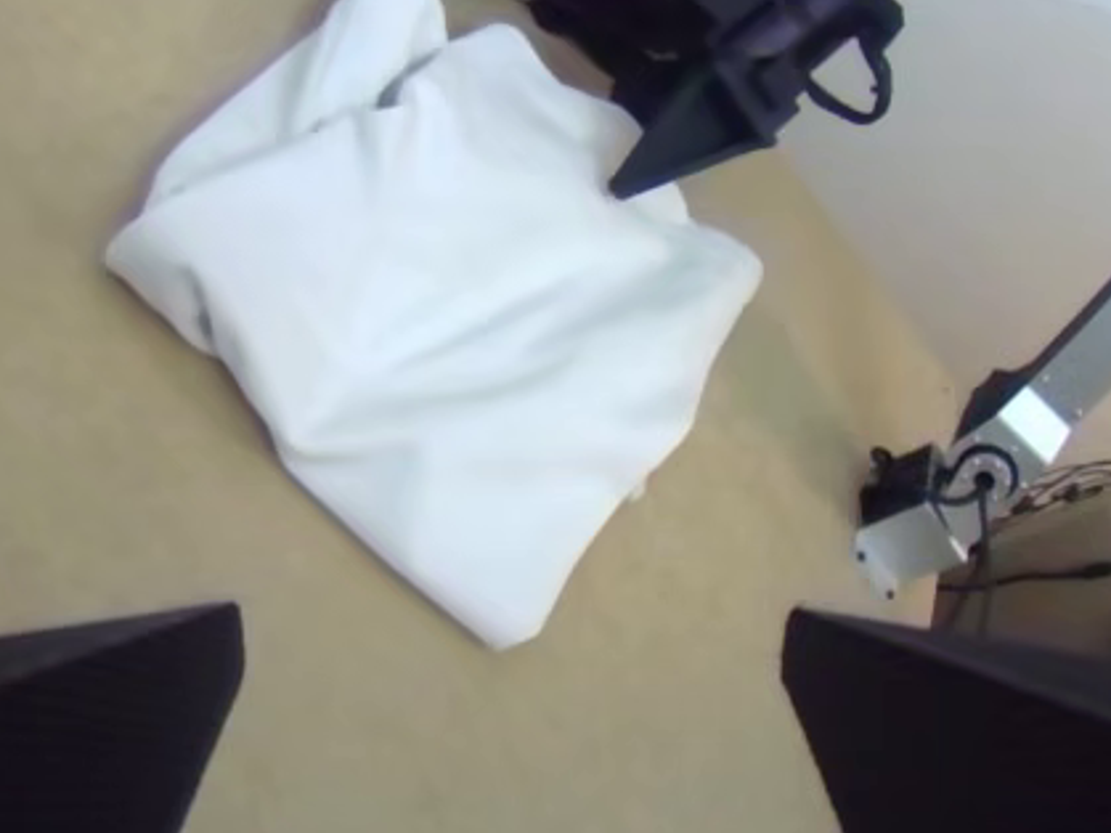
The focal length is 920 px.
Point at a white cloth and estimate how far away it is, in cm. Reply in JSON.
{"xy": [462, 314], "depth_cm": 38.2}
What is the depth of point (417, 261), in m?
0.379
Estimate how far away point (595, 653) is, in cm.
39.1
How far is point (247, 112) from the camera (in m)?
0.361
